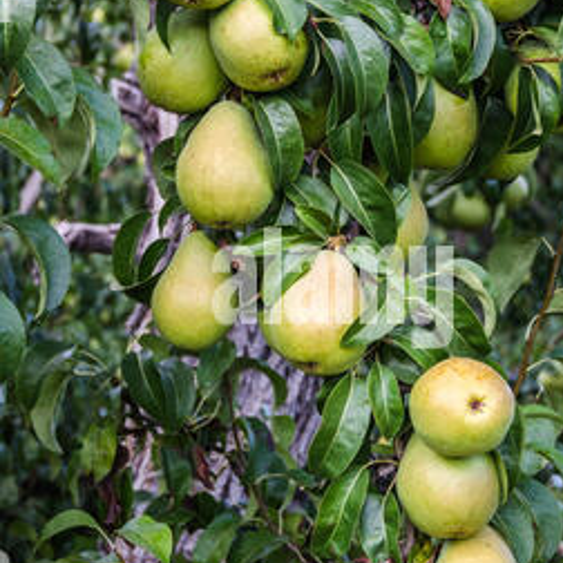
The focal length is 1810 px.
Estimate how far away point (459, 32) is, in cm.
124.2
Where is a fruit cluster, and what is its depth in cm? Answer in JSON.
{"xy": [465, 550], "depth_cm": 117.7}
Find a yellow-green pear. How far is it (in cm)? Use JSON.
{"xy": [195, 296], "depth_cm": 124.5}
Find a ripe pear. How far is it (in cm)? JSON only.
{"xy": [224, 168], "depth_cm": 119.3}
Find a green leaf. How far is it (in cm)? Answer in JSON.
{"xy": [340, 427], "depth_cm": 119.4}
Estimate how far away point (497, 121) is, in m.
1.31
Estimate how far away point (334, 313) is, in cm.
116.4
